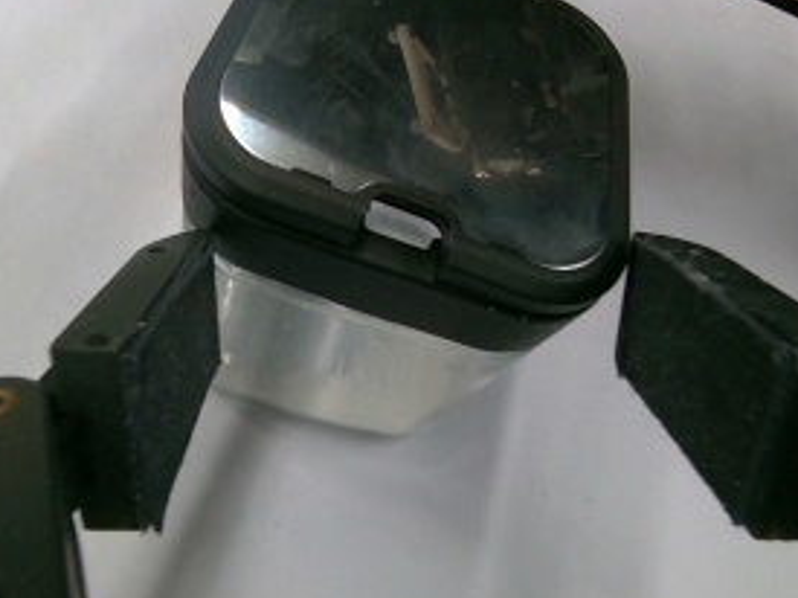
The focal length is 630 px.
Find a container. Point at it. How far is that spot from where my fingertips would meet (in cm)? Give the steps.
Where the fingertips would meet: at (413, 275), depth: about 11.2 cm
Container: at (404, 126), depth: about 9.3 cm
Forward = object depth - fingertip depth = 9.3 - 11.2 = -1.9 cm
Right of the fingertips: about -0.3 cm
Down from the fingertips: about -2.2 cm
Distance = sqrt(forward^2 + right^2 + down^2) = sqrt((-1.9)^2 + (-0.3)^2 + (-2.2)^2) = 2.9 cm
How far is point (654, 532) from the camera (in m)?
0.173
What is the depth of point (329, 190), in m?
0.088
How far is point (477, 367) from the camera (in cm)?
11.9
